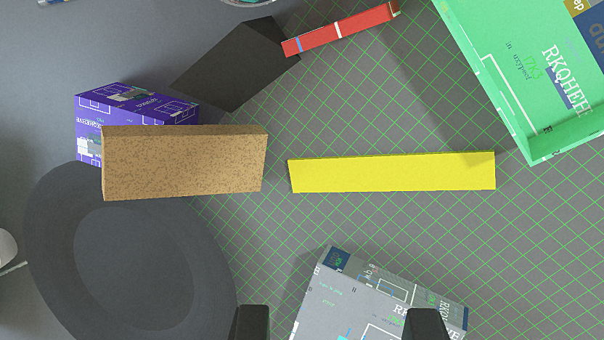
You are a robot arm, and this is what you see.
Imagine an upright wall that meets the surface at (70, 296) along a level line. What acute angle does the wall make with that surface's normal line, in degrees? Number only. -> 15
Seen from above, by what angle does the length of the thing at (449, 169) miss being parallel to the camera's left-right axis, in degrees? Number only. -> 9
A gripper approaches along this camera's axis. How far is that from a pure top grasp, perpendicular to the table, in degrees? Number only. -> 29
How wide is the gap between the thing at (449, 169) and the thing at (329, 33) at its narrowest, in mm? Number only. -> 77
